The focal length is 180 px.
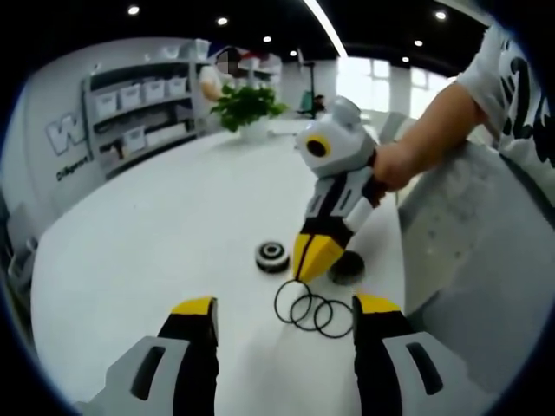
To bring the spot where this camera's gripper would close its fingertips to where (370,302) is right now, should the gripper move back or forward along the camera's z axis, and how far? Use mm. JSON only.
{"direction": "back", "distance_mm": 26}

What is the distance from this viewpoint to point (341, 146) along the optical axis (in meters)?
0.171

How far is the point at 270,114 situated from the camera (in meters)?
0.797

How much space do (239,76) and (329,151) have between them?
3.624 meters

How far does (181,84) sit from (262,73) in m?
2.068

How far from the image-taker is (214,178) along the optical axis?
48.2 cm

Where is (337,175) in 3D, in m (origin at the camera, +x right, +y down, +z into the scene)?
(0.067, -0.044, 0.208)

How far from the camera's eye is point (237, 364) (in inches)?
4.70

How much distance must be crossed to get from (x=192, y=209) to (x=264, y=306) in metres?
0.261

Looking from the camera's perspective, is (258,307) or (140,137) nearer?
(258,307)

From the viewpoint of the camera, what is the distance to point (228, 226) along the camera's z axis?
29.3cm

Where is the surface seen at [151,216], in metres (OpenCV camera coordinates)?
(-0.285, 0.009, 0.331)

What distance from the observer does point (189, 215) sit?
327mm

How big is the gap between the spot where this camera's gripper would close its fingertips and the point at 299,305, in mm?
73

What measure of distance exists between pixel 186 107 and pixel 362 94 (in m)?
4.014

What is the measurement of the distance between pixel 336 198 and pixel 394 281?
0.421ft

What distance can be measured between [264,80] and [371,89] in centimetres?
264.3

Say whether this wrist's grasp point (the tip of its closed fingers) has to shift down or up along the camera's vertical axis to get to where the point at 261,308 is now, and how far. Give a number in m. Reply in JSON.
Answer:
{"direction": "down", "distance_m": 0.043}

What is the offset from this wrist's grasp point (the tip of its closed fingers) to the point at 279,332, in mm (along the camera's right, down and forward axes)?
(-5, 57, 34)

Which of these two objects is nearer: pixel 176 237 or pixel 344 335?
pixel 344 335

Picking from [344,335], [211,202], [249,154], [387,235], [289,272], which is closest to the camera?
[344,335]

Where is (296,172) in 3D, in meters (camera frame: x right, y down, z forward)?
(0.039, -0.104, 0.477)

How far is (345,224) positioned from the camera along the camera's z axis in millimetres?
161

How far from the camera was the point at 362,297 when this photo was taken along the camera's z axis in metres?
0.098

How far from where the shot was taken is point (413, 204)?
289mm

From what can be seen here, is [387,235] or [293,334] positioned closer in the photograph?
[293,334]

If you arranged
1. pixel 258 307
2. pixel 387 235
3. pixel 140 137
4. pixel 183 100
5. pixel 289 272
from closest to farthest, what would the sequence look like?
1. pixel 258 307
2. pixel 289 272
3. pixel 387 235
4. pixel 140 137
5. pixel 183 100
